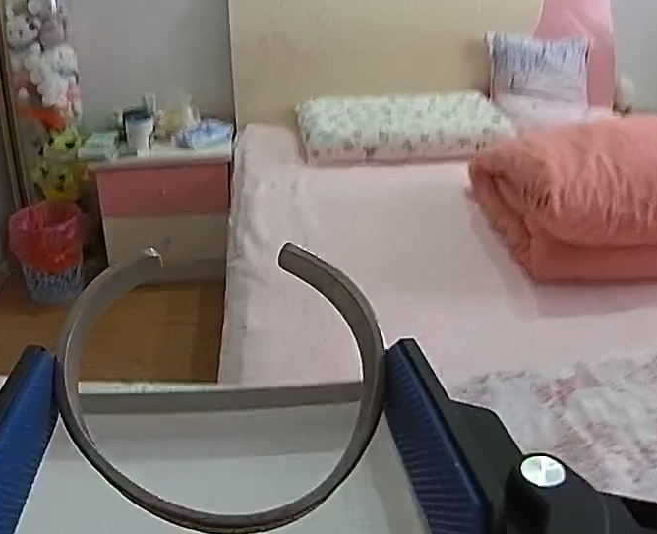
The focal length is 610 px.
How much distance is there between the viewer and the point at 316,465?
32.8 cm

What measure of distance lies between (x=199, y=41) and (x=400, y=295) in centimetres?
138.0

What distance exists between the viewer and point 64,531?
0.272 m

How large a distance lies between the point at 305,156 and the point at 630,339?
1.114m

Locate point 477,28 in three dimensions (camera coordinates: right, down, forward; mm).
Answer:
(566, -841, 2041)

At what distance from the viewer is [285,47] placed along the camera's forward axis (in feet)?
6.559

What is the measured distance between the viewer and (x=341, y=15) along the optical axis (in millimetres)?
1980

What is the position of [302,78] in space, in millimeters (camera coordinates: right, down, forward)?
(-81, -655, 2045)

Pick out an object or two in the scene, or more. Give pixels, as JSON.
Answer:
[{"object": "open silver cuff bangle", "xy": [224, 504]}]

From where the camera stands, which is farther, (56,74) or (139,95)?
(139,95)

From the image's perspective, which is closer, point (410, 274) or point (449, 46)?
point (410, 274)

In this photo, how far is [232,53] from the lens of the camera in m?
1.986

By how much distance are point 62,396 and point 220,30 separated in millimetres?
2120

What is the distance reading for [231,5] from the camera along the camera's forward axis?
1923 millimetres

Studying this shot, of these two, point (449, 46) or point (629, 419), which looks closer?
point (629, 419)

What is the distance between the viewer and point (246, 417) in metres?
0.348

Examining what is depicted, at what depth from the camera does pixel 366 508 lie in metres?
0.301

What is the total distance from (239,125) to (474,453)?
2088mm
